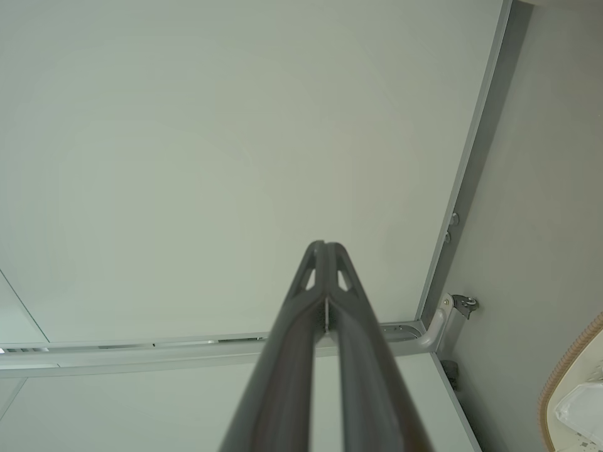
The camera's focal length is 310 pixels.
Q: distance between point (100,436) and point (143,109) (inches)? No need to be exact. 29 in
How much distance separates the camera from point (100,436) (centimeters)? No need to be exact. 70 cm
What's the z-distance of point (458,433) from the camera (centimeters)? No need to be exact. 70 cm
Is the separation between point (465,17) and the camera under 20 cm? no
